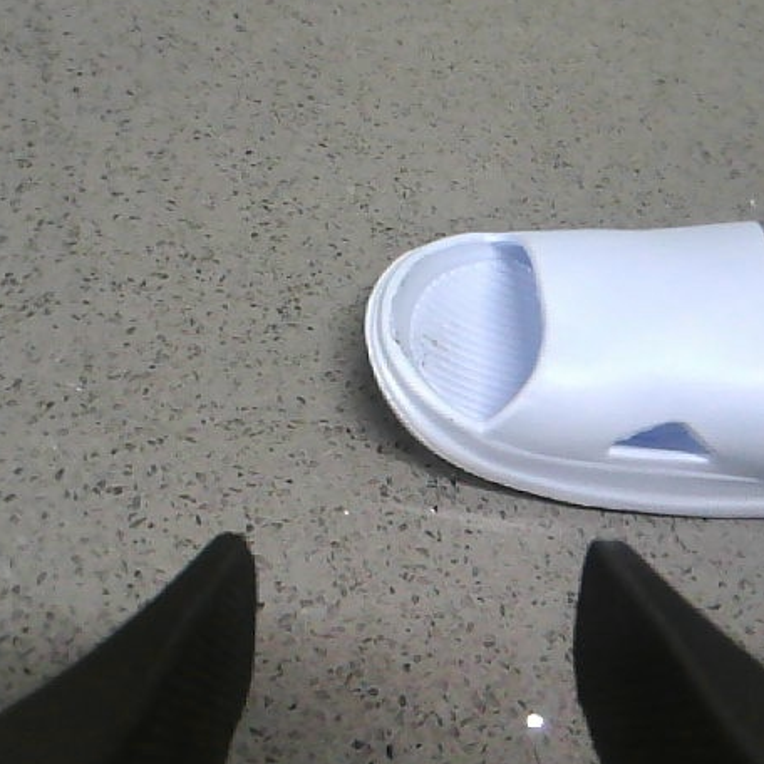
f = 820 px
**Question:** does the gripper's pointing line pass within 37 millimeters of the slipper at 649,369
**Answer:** Nope.

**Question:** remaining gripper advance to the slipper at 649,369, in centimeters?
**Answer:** 11.7 centimeters.

